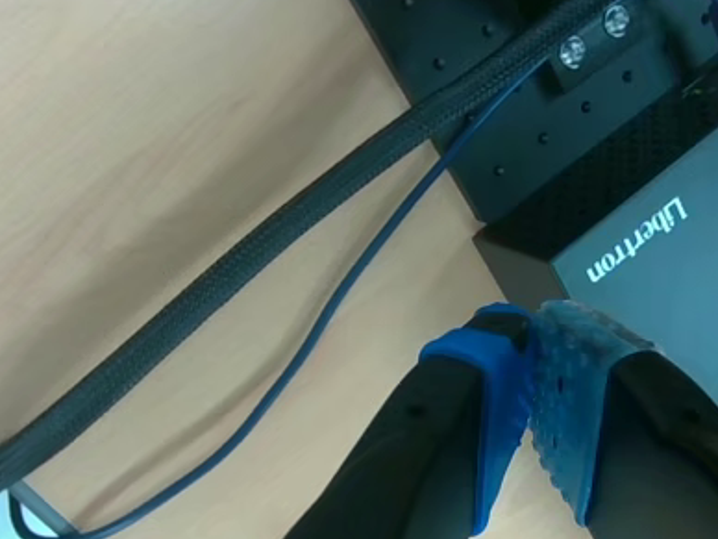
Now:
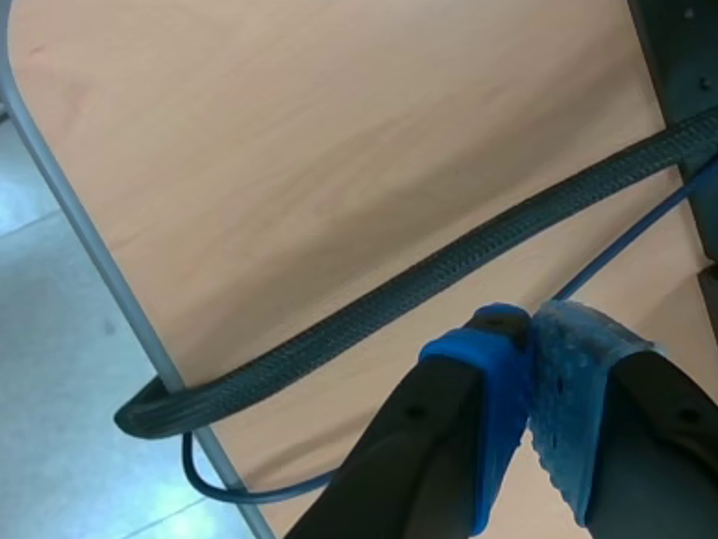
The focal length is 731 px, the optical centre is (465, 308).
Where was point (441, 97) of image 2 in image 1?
[183, 120]
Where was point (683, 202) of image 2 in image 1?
[444, 173]
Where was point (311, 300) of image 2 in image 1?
[99, 339]
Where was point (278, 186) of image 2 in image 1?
[35, 236]
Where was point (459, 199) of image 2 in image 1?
[225, 213]
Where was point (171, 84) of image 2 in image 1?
out of view
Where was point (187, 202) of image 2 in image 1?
out of view
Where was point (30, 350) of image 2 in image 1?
out of view
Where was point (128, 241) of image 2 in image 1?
out of view
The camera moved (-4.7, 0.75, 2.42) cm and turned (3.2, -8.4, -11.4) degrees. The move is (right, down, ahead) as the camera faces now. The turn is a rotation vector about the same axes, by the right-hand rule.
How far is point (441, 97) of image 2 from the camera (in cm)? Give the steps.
Same point in image 1: (183, 120)
Lens distortion: small
Without the rotation = (183, 120) rotated by (-3.2, 8.4, 11.4) degrees = (338, 131)
Shift in x = 338 − 441 = -103 px
Pixels from centre = 338 − 465 = -127 px
Depth = (focal length × move right − pixels from centre × move ahead) / shift = (731 × (-4.7) − (-127) × 2.42) / (-103) = (-3435.7 − (-307.34)) / (-103) = -3128.36 / (-103) = 30.4 cm
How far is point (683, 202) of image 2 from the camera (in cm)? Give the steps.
Same point in image 1: (444, 173)
Lens distortion: small
Without the rotation = (444, 173) rotated by (-3.2, 8.4, 11.4) degrees = (574, 223)
Shift in x = 574 − 683 = -109 px
Pixels from centre = 574 − 465 = 109 px
Depth = (focal length × move right − pixels from centre × move ahead) / shift = (731 × (-4.7) − 109 × 2.42) / (-109) = (-3435.7 − 263.78) / (-109) = -3699.48 / (-109) = 33.9 cm
